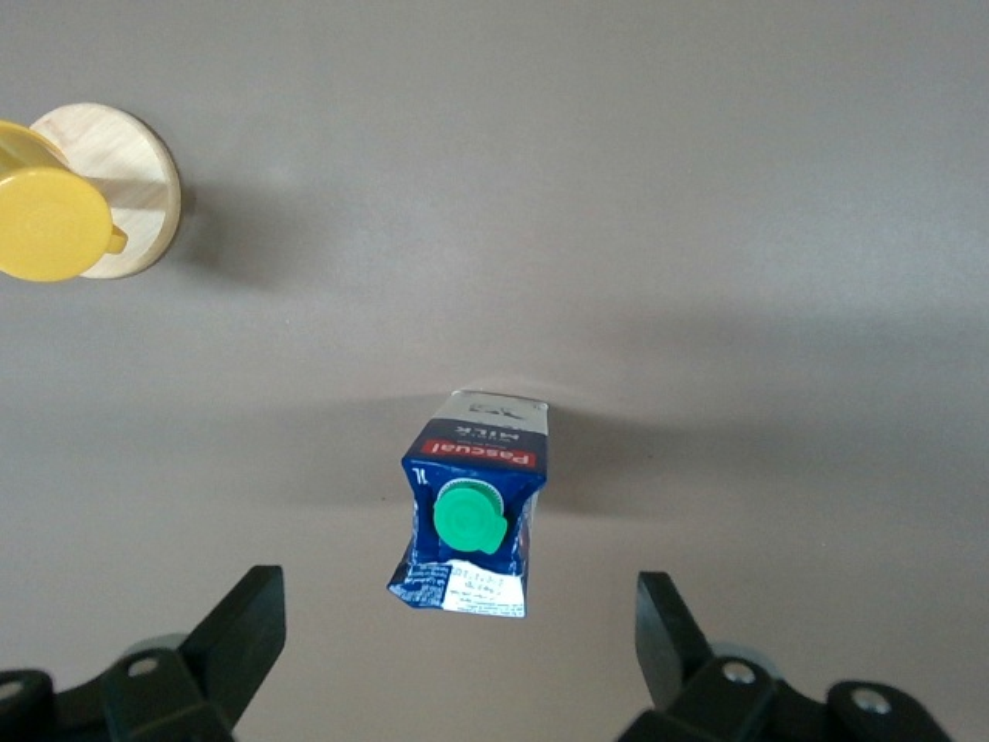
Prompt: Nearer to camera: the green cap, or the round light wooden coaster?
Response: the green cap

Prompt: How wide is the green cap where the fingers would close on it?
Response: 33 mm

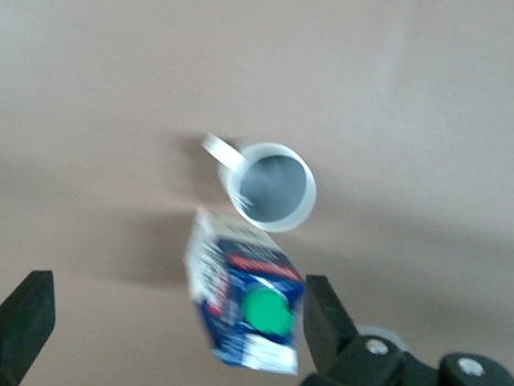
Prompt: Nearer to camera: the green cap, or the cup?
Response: the green cap

